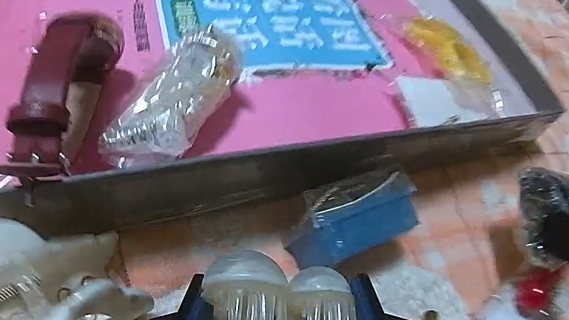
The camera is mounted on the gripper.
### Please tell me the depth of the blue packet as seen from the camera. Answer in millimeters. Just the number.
128

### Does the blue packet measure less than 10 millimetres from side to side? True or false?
false

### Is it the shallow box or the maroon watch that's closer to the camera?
maroon watch

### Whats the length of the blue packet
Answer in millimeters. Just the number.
52

